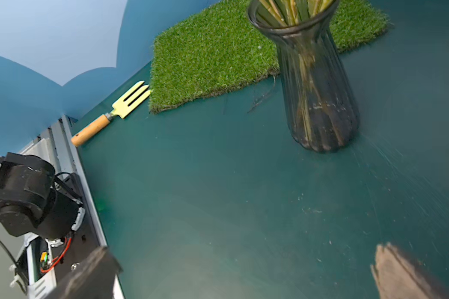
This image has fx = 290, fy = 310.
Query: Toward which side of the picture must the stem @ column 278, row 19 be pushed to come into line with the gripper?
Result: left
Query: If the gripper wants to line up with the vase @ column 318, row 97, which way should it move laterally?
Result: right
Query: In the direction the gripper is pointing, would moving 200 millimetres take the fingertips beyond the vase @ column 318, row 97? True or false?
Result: false
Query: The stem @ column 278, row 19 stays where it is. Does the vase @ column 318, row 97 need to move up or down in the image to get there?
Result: up
